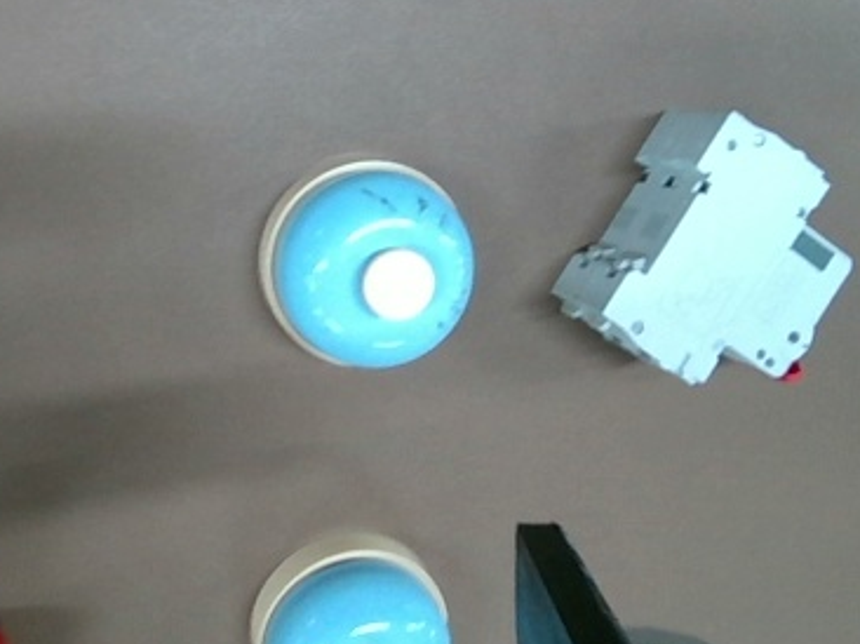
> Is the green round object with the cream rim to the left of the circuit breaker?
It is to the left, but it is blue, not green.
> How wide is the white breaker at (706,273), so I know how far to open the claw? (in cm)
7
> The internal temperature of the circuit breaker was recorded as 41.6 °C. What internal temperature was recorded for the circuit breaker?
The recorded internal temperature of the circuit breaker was 41.6 °C.
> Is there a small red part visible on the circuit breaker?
Yes, there is.
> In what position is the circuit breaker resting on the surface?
The circuit breaker is lying flat on its side.
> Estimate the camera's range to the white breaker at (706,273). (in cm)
28
